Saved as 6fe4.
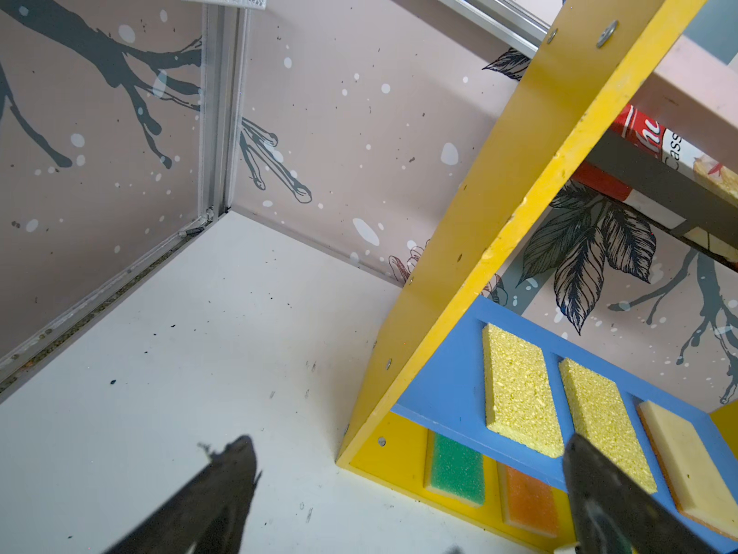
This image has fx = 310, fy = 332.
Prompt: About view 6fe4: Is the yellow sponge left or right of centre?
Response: Right

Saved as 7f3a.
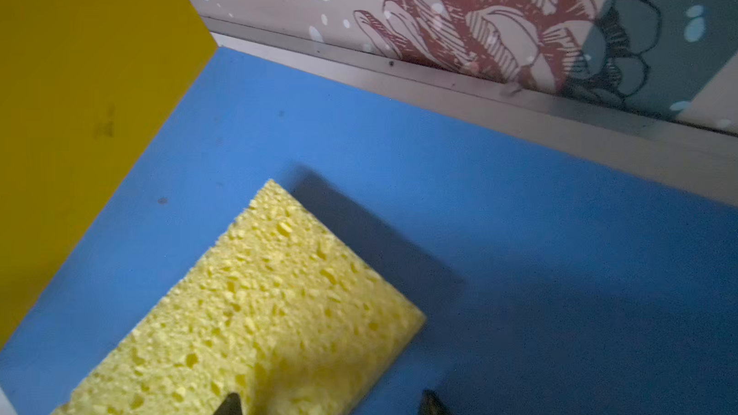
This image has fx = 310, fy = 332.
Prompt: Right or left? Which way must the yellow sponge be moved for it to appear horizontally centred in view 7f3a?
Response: Right

